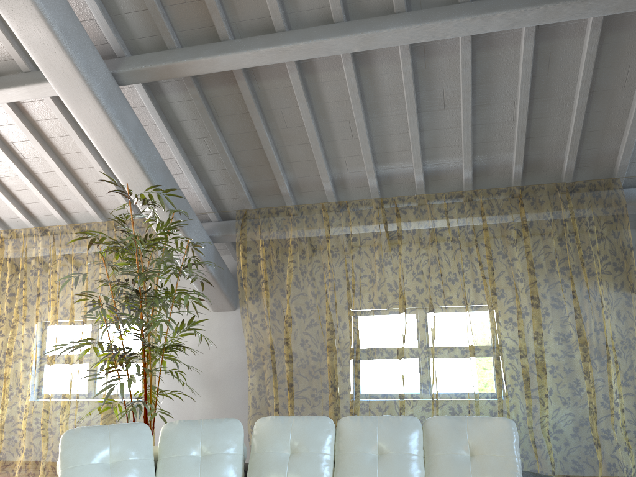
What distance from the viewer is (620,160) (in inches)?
183

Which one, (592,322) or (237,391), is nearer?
(237,391)

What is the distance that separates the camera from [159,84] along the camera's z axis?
14.8 ft

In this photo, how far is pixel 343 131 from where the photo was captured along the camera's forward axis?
4.74 m

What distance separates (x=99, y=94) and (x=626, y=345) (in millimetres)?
9346

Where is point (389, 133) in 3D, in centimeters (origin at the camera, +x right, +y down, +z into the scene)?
(61, -90, 471)

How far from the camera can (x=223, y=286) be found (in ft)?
19.3

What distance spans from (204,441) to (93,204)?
11.6 ft

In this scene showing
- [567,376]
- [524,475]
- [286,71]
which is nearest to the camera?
[524,475]

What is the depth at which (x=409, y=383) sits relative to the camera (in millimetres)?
9742

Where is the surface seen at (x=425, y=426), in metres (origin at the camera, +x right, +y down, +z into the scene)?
(0.59, 1.02, 2.99)

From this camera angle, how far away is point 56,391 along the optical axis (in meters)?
13.2

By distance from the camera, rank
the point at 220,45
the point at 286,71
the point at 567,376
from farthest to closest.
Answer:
1. the point at 567,376
2. the point at 286,71
3. the point at 220,45

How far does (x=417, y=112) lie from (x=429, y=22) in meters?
0.98

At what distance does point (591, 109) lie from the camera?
4337mm

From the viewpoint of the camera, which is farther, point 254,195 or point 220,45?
point 254,195

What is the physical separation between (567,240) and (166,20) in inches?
336

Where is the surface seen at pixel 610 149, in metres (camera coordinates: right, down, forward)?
(2.47, -0.75, 4.65)

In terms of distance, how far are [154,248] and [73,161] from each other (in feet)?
5.21

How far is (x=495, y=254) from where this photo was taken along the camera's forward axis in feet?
34.8

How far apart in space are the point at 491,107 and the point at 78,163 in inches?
151

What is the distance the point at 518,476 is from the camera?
8.78 ft

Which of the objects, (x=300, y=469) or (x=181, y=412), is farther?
(x=181, y=412)
